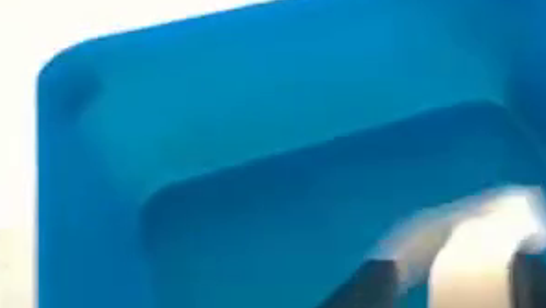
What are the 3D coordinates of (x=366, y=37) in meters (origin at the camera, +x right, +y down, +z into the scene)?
(0.038, -0.047, 0.240)

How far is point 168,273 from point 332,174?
0.247ft

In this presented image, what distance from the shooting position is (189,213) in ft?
0.818

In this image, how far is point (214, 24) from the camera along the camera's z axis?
0.223 metres

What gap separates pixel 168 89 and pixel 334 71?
64mm

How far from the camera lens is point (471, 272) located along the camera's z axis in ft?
0.332

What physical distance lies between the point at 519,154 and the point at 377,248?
0.253 ft

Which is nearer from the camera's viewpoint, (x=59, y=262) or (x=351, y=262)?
(x=59, y=262)

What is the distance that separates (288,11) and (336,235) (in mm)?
86

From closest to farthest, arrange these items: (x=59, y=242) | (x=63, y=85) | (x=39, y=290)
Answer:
(x=39, y=290) < (x=59, y=242) < (x=63, y=85)

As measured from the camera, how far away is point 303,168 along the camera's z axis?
257 millimetres

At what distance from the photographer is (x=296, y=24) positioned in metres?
0.229

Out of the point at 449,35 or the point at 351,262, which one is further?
the point at 449,35

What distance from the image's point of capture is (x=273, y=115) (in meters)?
0.251

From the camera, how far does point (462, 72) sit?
0.848 feet

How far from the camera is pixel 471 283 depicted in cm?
10.0

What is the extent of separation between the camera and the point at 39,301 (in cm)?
15.6

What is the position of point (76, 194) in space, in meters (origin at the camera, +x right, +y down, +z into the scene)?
(-0.060, 0.013, 0.204)

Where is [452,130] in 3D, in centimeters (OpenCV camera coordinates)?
(8.1, -1.1, 25.9)

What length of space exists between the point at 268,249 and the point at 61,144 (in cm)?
7.9

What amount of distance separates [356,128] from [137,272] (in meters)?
0.107

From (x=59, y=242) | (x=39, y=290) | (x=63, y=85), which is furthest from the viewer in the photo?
(x=63, y=85)

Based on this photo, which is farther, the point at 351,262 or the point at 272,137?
the point at 272,137
